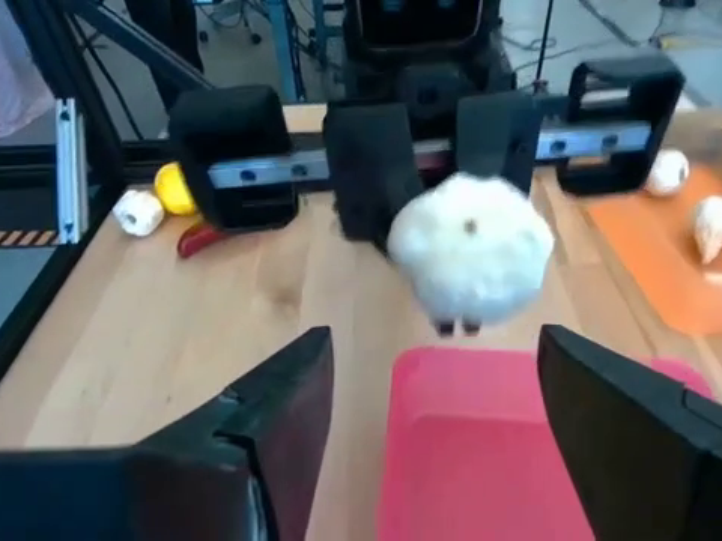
(1) does the surface at (703, 69) sit further than 100 centimeters away from the lens
Reply YES or NO.
Solution: YES
(2) Which is farther from the spot the photo was taken from, the surface at (2, 319) or the surface at (567, 408)?
Solution: The more distant is the surface at (2, 319).
(3) Report the depth value at the surface at (316, 269). Roughly is fine.
Solution: I'd say 47 centimeters.
(4) Give an estimate of the distance between the surface at (316, 269) and the surface at (360, 406). Roughly is fine.
Solution: The distance is about 15 centimeters.
(5) What's the distance between the surface at (106, 126) and the surface at (567, 408)? Roughly is fine.
Solution: Around 60 centimeters.
